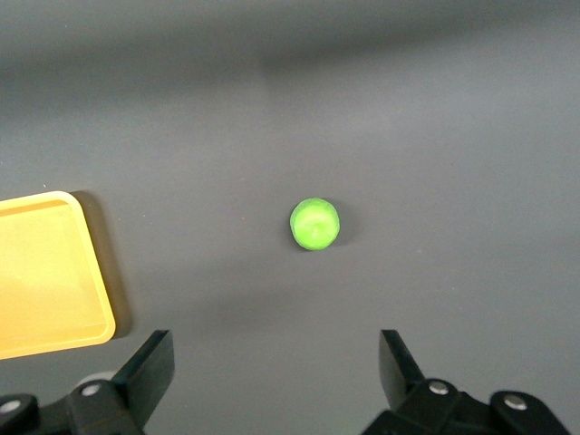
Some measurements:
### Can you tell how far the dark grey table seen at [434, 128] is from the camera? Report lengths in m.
approximately 0.54 meters

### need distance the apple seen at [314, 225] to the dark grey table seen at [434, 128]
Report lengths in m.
approximately 0.24 meters

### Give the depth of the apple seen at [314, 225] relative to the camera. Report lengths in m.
approximately 0.51 meters

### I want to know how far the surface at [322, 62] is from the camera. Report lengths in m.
approximately 0.53 meters

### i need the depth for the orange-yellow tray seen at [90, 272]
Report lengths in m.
approximately 0.60 meters

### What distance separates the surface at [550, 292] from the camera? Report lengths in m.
approximately 0.58 meters

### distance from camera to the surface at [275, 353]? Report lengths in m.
approximately 0.62 meters

